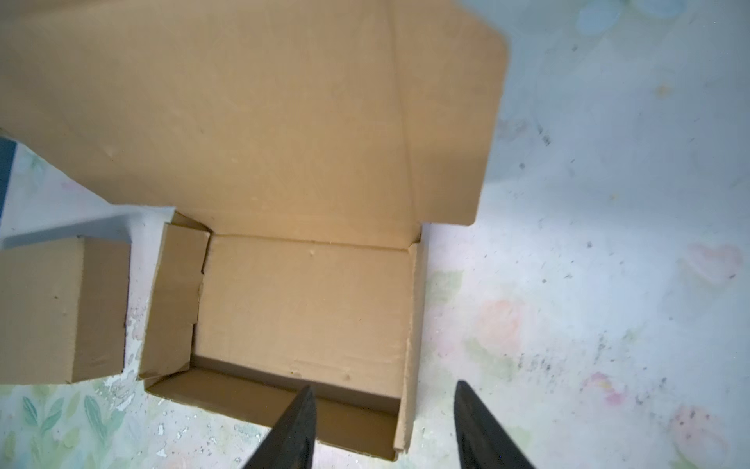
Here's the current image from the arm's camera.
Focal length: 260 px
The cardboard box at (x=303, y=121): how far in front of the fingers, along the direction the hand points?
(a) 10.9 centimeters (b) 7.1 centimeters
(a) 10.9 centimeters
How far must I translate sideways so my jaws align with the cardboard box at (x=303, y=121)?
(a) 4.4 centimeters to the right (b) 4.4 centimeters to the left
(b) 4.4 centimeters to the left
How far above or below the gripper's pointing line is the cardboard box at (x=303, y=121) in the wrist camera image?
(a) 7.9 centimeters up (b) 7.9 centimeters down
(a) 7.9 centimeters up
